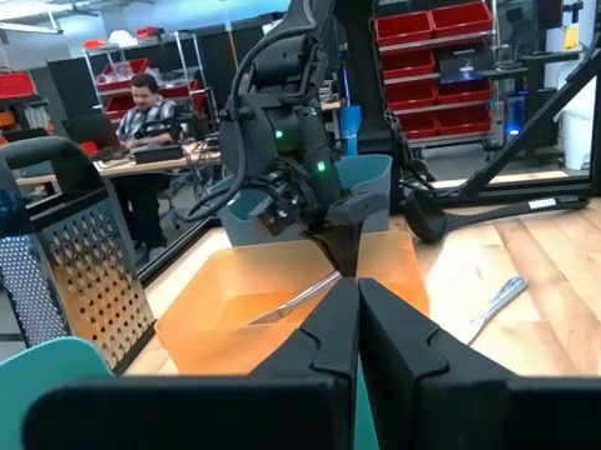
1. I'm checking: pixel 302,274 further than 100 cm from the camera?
No.
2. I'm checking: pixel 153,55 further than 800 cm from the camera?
No.
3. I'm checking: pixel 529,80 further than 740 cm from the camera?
No.
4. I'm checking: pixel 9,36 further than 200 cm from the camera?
Yes.
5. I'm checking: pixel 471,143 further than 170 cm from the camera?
Yes.
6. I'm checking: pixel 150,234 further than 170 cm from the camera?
Yes.
